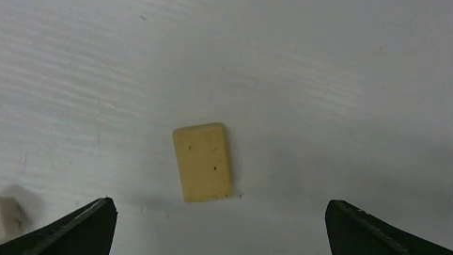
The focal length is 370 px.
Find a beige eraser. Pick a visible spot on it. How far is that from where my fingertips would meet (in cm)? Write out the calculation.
Where the fingertips would meet: pixel (218, 207), depth ≈ 14.9 cm
Beige eraser: pixel (201, 150), depth ≈ 15.9 cm
Forward = object depth − fingertip depth = 15.9 − 14.9 = 1.0 cm
Right of the fingertips ≈ -0.7 cm
Down from the fingertips ≈ -2.3 cm
Total distance = √(forward² + right² + down²) = √(1.0² + (-0.7)² + (-2.3)²) = 2.6 cm
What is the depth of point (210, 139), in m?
0.16
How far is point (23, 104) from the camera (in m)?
0.16
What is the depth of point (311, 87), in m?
0.16
